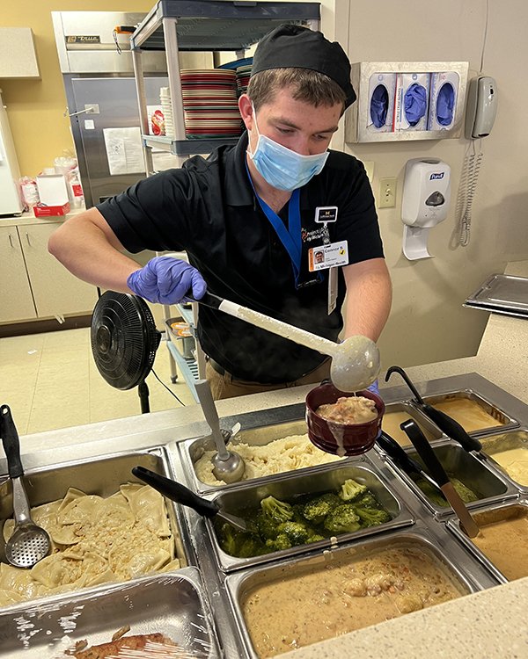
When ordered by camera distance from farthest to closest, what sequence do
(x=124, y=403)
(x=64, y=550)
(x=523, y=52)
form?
(x=124, y=403) > (x=523, y=52) > (x=64, y=550)

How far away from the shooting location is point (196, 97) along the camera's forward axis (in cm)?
225

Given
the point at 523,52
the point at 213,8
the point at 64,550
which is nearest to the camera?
the point at 64,550

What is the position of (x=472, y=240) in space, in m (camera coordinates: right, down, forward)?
(1.18, -0.51, 2.86)

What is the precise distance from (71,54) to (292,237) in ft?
12.6

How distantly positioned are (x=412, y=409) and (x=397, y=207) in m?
1.40

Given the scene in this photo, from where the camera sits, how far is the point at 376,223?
5.76 ft

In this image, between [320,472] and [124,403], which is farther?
[124,403]

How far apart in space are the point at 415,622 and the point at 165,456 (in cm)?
96

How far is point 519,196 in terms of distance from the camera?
112 inches

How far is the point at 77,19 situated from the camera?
430cm

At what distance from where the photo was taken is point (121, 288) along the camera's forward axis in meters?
1.52

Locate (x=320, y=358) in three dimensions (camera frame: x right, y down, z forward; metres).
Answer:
(0.21, 0.11, 1.88)

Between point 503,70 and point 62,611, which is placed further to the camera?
point 503,70

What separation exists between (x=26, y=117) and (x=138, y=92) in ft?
8.28

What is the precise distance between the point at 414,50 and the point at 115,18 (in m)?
3.15

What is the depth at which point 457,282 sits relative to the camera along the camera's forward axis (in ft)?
9.65

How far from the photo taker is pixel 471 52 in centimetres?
242

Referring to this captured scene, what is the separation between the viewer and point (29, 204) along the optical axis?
4688 millimetres

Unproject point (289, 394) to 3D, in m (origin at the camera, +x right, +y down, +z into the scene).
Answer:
(0.09, 0.22, 1.69)

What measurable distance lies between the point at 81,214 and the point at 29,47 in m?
3.83

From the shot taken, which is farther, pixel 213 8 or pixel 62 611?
pixel 213 8

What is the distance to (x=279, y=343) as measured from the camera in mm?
1819
